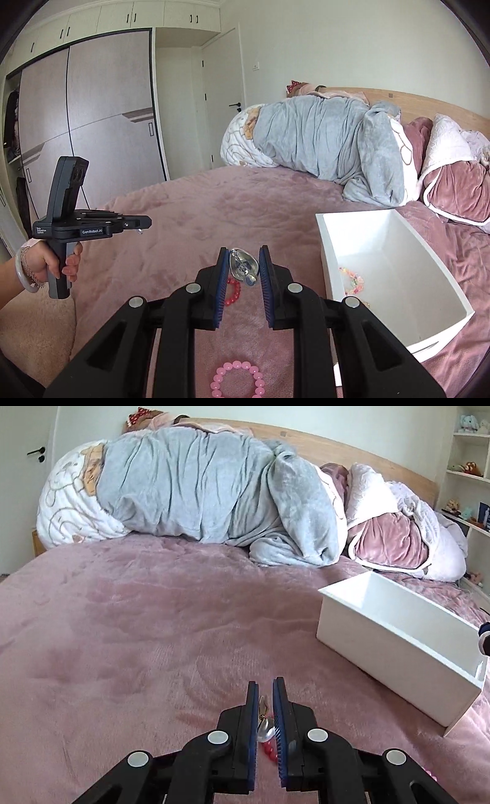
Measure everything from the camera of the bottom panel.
<question>Distance of the spot at x=449, y=766 relative to the rolled grey quilt at x=208, y=491? (in cm)</question>
<answer>89.4 centimetres</answer>
<question>Is the spot at x=315, y=619 in excess of 100 centimetres from the lens? Answer yes or no.</question>
<answer>no</answer>
<question>What's the spatial distance between the small silver earring at x=264, y=725 and the white box at x=395, y=644? (in cm)</question>
<answer>27.8 centimetres</answer>
<question>Depth-wise, which is further back, the small silver earring at x=264, y=725 or the rolled grey quilt at x=208, y=491?</question>
<answer>the rolled grey quilt</answer>
<question>If I'm looking through this camera, how far away is the white box at x=395, y=644? (in cm)</question>
<answer>30.6 centimetres</answer>
<question>What's the distance from my viewpoint to the spot at x=338, y=762? (in cm)</question>
<answer>6.1 centimetres</answer>
<question>Checking: how far is the spot at x=113, y=638 from my camera right now? (in cm)</question>
<answer>38.9 centimetres</answer>
<question>Does the spot at x=330, y=740 or the spot at x=449, y=766 sit farther from the camera?</question>
<answer>the spot at x=449, y=766</answer>
